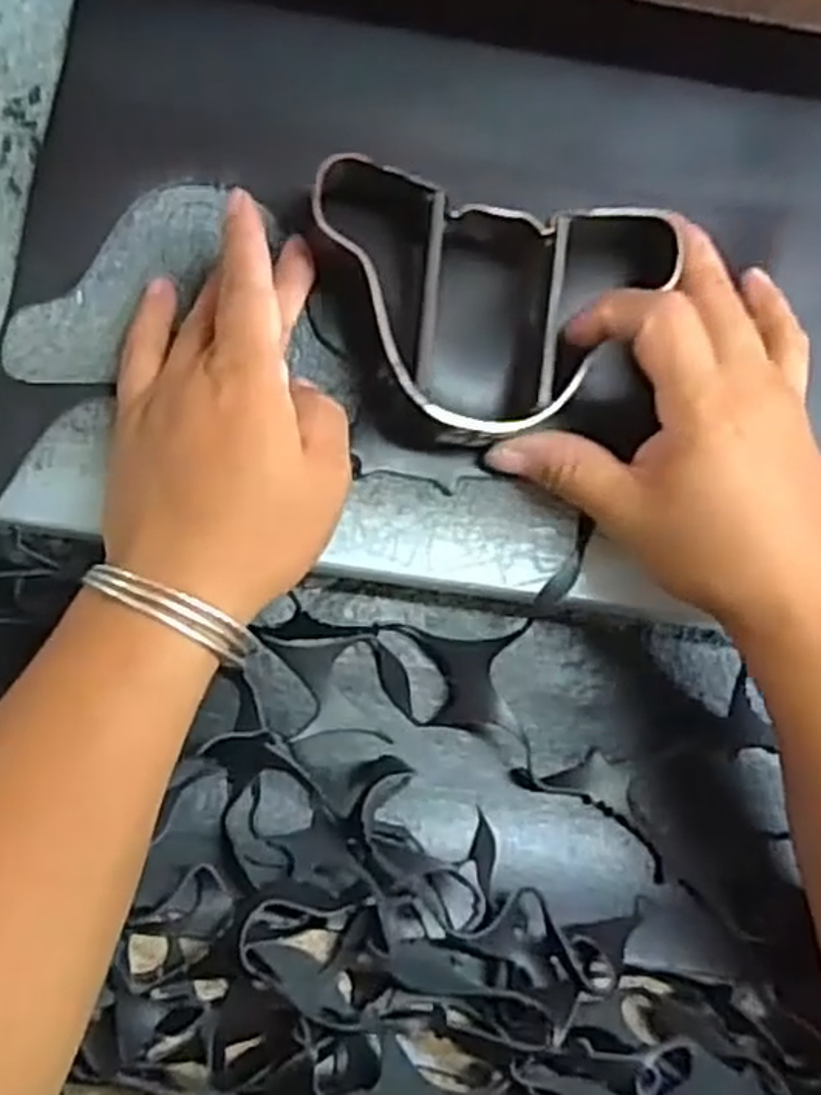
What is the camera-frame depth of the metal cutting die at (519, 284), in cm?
37.2
